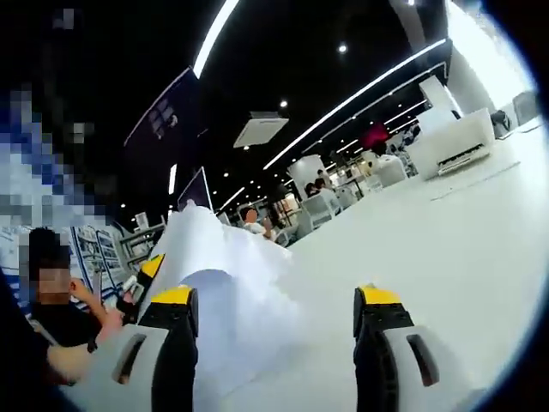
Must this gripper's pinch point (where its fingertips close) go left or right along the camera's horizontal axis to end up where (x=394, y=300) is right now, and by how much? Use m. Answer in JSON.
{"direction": "right", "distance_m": 0.056}

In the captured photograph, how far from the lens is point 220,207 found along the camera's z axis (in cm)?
536.2

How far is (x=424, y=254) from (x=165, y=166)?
0.898 m

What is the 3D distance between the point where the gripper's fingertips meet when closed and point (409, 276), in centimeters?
12.7

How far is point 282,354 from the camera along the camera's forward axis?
11.8 centimetres

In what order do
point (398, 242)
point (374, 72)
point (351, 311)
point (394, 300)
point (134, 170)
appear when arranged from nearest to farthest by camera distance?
point (394, 300) < point (351, 311) < point (398, 242) < point (134, 170) < point (374, 72)

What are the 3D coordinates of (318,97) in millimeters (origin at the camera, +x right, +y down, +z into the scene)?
(906, -2312, 3168)

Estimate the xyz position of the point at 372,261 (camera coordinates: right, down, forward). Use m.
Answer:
(0.136, 0.073, 0.219)

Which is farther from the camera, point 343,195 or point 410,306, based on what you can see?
point 343,195

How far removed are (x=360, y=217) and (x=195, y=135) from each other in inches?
26.59

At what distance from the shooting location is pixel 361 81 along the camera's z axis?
2847mm

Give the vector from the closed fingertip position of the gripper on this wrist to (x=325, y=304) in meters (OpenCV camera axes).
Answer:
(0.045, 0.051, 0.049)

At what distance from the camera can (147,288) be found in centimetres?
20.2

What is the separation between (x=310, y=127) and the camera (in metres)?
4.137

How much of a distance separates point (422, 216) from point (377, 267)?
0.166 metres

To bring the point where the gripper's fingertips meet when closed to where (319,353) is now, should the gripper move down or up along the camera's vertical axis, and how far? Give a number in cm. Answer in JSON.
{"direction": "down", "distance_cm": 5.7}

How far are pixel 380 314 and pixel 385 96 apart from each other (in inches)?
219.07

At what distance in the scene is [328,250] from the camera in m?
0.371

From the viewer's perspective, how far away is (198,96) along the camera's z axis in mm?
572

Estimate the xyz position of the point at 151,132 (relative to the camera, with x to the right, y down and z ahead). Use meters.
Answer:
(-0.584, -0.360, 0.653)

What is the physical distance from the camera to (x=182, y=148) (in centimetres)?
65.5

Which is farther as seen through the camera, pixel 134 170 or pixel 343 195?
pixel 343 195

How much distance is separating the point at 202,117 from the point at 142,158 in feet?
1.328

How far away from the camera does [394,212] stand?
38.3cm

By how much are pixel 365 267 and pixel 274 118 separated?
330.2 centimetres

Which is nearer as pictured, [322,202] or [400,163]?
[400,163]

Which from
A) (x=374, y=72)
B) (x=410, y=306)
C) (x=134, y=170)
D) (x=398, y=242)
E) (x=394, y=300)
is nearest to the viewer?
(x=394, y=300)
